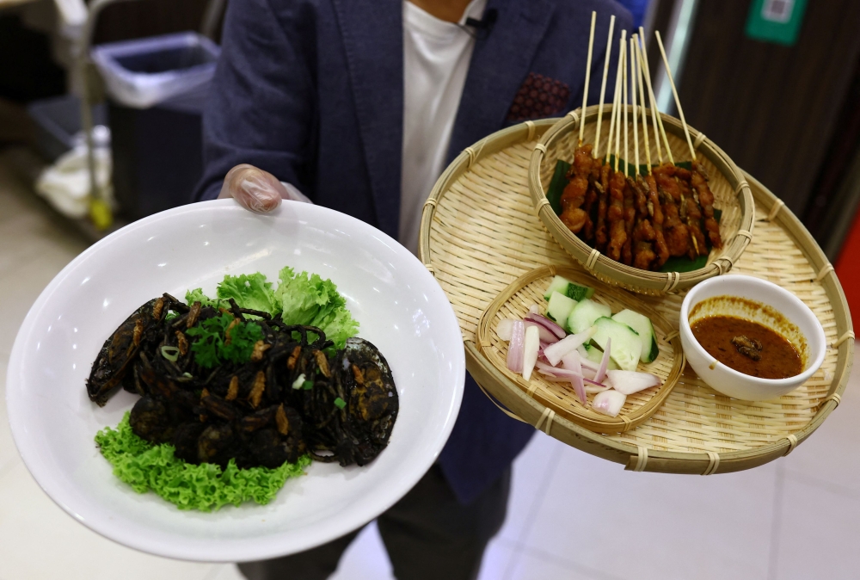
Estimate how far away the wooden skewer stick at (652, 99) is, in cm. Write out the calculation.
Opposite edges: (641, 27), (668, 158)
Physical span ≈ 12.1 cm
Apparent span = √((668 − 641)² + (158 − 27)²) = 134 px
Focal length ≈ 730 px
Depth = focal length × physical span / apparent span = 730 × 12.1 / 134 = 65.9 cm
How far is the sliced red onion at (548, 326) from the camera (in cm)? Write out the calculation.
Opposite edges: (528, 313), (566, 336)
Physical span ≈ 3.4 cm
Apparent span = √((566 − 528)² + (336 − 313)²) = 44 px
Depth = focal length × physical span / apparent span = 730 × 3.4 / 44 = 56.4 cm
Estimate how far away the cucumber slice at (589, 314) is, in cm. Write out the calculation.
Opposite edges: (567, 328), (609, 306)
Physical span ≈ 3.7 cm
Apparent span = √((609 − 567)² + (328 − 306)²) = 47 px
Depth = focal length × physical span / apparent span = 730 × 3.7 / 47 = 57.5 cm
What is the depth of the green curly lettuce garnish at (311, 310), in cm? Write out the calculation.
Opposite edges: (275, 291), (358, 330)
Physical span ≈ 6.9 cm
Apparent span = √((358 − 275)² + (330 − 291)²) = 92 px
Depth = focal length × physical span / apparent span = 730 × 6.9 / 92 = 54.8 cm
